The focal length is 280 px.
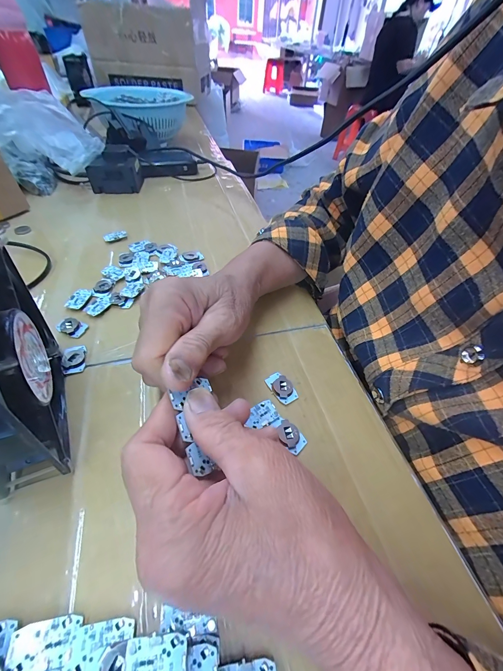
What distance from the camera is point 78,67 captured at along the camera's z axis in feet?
2.671

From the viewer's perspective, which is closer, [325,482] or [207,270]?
[325,482]

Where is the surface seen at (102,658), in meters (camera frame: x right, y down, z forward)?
(-0.070, 0.151, 0.130)

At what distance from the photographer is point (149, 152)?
55.1 cm

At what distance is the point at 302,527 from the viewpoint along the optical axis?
0.105 meters

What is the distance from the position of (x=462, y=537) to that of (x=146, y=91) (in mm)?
963

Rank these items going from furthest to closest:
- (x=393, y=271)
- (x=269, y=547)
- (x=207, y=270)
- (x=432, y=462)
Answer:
(x=207, y=270)
(x=393, y=271)
(x=432, y=462)
(x=269, y=547)

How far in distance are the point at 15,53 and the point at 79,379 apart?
0.610 metres

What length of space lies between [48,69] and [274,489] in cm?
90.0

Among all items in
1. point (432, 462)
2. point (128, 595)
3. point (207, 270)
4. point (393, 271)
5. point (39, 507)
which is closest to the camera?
point (128, 595)

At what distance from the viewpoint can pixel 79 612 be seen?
14.7 centimetres

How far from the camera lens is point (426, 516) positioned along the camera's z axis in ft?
0.615

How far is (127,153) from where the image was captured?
1.540 ft

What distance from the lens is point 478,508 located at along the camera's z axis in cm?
17.6

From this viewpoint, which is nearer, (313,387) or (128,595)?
(128,595)

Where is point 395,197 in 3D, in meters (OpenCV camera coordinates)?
(0.119, -0.113, 0.228)

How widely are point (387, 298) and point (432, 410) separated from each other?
102mm

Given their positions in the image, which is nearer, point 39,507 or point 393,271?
point 39,507

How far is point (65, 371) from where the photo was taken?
240 mm

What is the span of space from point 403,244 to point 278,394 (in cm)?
16.5

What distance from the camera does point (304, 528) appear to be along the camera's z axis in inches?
4.12

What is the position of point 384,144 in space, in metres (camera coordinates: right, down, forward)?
(0.119, -0.170, 0.248)

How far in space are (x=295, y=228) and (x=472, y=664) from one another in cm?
30.3
